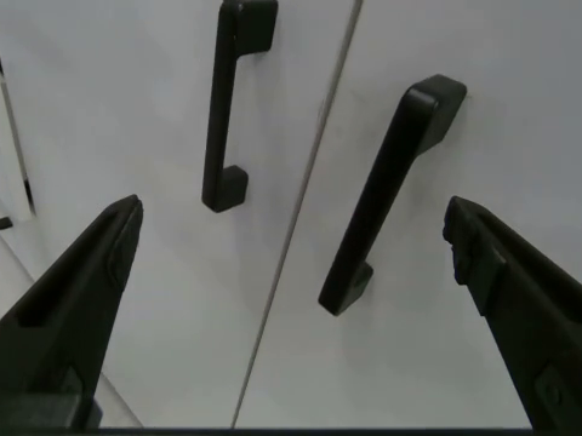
- Is the spot at (192, 95) further away from the camera than the spot at (311, 205)? Write 1 for yes and 0 for no.
- 1
- What's the distance to the spot at (406, 328) from the camera position? Give it in millimetres.
- 160 mm
- What depth would a depth sensor at the camera report for the spot at (110, 23)? Give it in millimetres.
- 223 mm
- Camera-to-spot at (394, 406) range? Give it in millimetres.
- 180 mm
- Compute the norm of the vector from the spot at (86, 165) to the spot at (36, 184). Give it in millimetres.
- 188 mm
- How far does the spot at (36, 184) lie from the point of view of this shot? Give it in millimetres.
- 461 mm
- Camera-to-spot at (86, 165) range? Give it in millimetres.
- 328 mm
